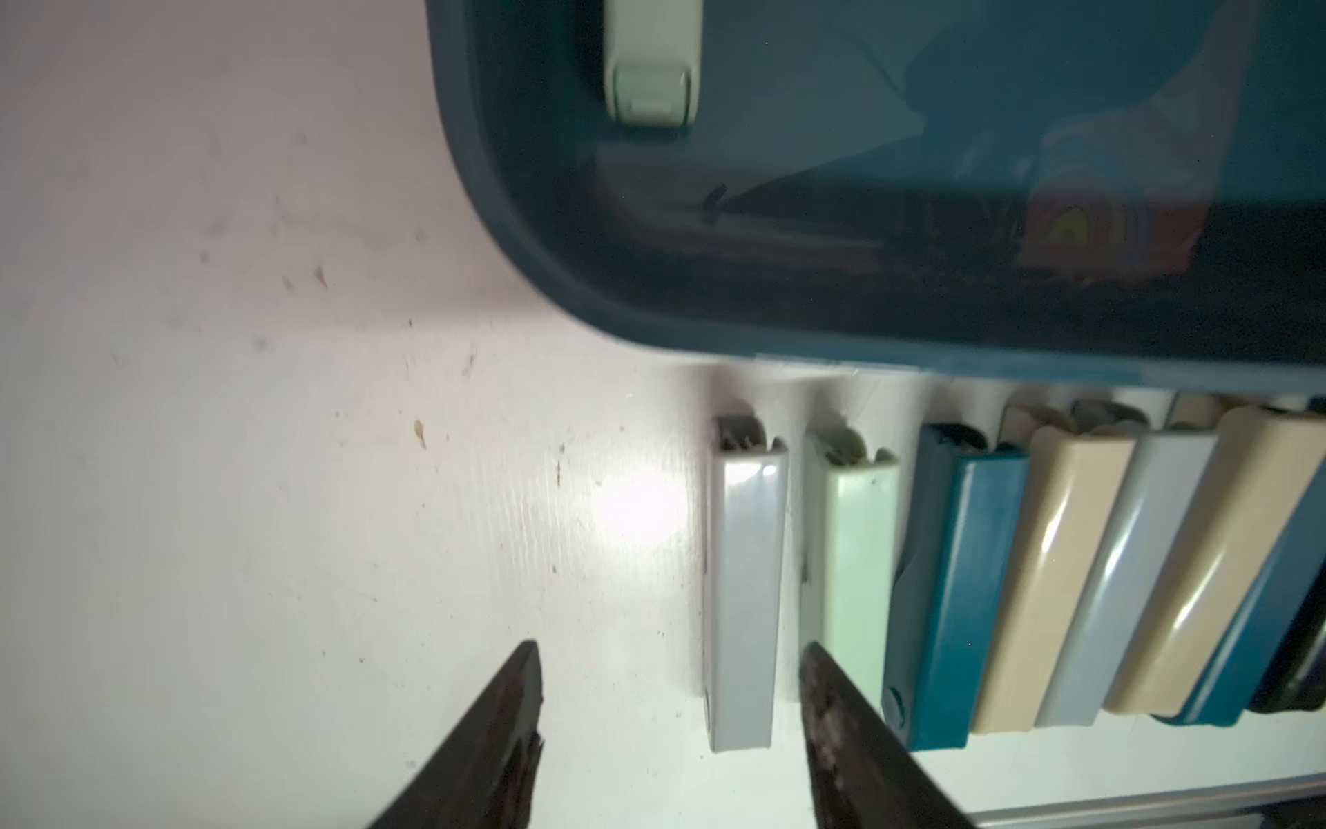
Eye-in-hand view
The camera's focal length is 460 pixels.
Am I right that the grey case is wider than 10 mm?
Yes
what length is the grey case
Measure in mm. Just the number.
137
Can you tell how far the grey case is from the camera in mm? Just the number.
174
